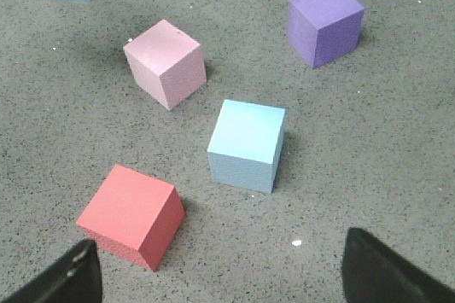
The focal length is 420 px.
Moving the red cube at 133,216 away from the photo's centre by pulling: which side is the puller on, right or left?

left

Scanning this photo from bottom to top, which do you reach first, the red cube at 133,216 or the purple cube at 325,15?

the red cube

Would shifting the gripper to the left, as the camera sees it, shrink its sideways misalignment with the purple cube at 325,15?

no

Cutting away the image from the top down, is the red cube at 133,216 gone before the purple cube at 325,15?

no

If the red cube at 133,216 is going to bump into the purple cube at 325,15 by moving sideways, it has to move which way in the picture, left or right?

right

